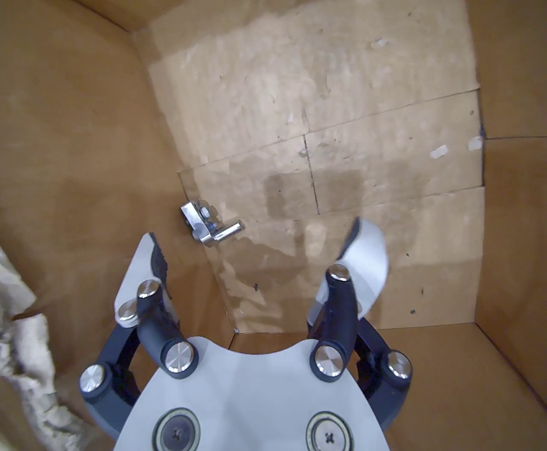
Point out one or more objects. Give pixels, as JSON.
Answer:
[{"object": "open cardboard box", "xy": [64, 127]}]

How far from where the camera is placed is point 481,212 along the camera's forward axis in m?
0.286
